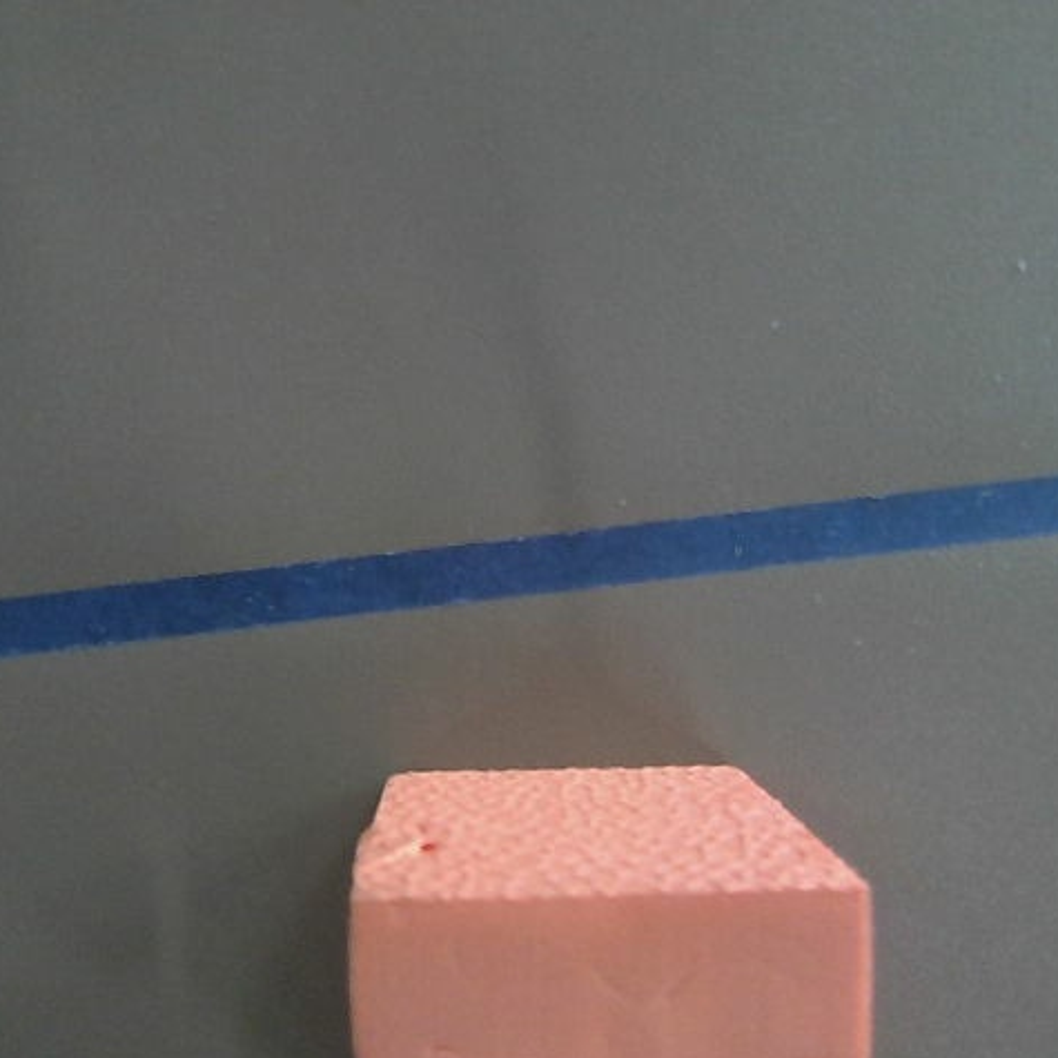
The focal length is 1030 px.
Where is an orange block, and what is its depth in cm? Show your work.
Position in the image: (555, 918)
Edges: (353, 917), (869, 917)
Span in the image = 869 - 353 = 516 px
Actual span ~ 5.7 cm
Depth = focal length * actual span / span in the image = 1030 * 5.7 / 516 = 11.4 cm
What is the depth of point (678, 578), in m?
0.175
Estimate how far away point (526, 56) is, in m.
0.174
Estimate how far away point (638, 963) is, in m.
0.115
